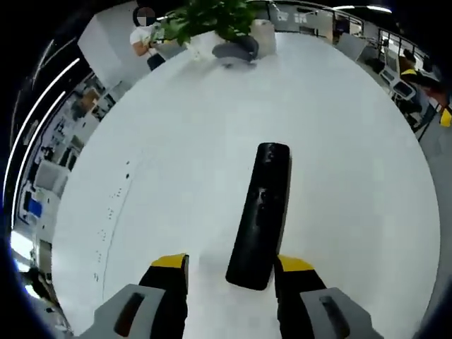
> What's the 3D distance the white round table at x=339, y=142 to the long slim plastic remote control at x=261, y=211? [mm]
It's about 148 mm.
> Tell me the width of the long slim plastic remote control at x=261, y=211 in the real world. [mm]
Roughly 42 mm.
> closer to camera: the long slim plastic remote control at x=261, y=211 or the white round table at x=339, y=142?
That's the long slim plastic remote control.
